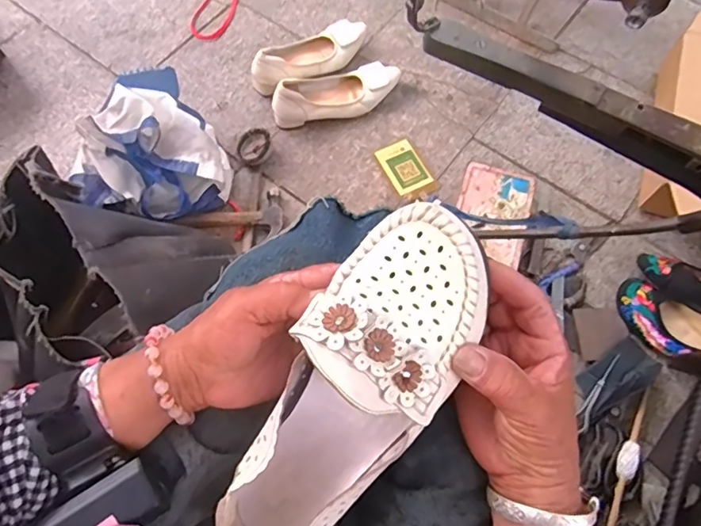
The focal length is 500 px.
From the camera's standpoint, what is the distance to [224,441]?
1.066 ft

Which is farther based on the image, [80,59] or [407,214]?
[80,59]

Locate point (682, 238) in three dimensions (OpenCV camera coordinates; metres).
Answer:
(0.530, -0.039, 0.799)

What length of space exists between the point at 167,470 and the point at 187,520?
0.110 ft

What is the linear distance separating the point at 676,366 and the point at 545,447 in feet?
1.879

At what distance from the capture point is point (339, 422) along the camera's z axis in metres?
0.298

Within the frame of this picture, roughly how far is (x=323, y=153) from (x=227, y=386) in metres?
0.644

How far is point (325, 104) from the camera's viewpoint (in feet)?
2.933

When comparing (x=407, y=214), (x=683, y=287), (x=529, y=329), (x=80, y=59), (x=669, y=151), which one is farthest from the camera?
(x=80, y=59)

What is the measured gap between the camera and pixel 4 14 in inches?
39.88

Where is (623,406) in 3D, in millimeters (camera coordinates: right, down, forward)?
(384, 202, 703)

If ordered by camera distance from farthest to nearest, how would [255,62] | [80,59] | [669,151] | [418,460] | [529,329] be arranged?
[80,59] → [255,62] → [669,151] → [418,460] → [529,329]

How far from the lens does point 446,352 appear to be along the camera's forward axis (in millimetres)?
270

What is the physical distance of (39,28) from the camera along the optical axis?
1.007 metres

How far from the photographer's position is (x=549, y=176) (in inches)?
34.06

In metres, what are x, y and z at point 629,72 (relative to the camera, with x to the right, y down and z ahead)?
(0.525, -0.359, 0.943)

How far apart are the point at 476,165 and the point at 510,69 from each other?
0.450 metres

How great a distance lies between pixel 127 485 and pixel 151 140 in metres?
0.606

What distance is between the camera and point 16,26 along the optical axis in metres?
1.010

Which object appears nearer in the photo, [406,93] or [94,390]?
[94,390]

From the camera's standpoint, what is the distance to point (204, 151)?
2.503 feet

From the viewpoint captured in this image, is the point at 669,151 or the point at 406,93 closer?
the point at 669,151

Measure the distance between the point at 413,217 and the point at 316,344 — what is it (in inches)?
3.26
